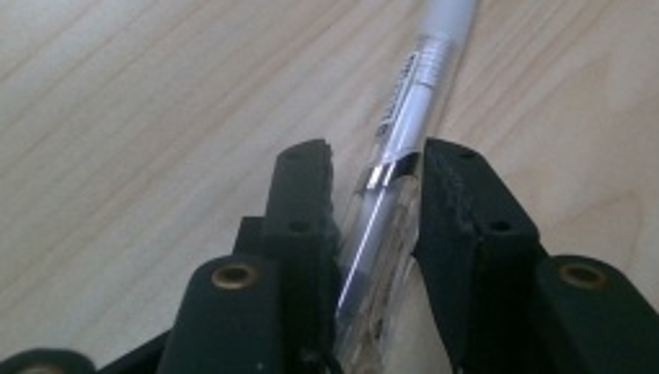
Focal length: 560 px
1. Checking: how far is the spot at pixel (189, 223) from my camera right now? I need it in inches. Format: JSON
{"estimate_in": 4.6}
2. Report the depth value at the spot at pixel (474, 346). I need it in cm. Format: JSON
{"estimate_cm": 7.6}
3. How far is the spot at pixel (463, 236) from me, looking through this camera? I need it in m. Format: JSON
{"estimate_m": 0.076}
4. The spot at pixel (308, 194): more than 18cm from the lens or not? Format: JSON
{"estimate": false}
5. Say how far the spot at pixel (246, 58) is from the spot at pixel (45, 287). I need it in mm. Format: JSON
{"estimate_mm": 67}
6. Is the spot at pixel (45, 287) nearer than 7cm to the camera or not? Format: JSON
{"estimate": false}
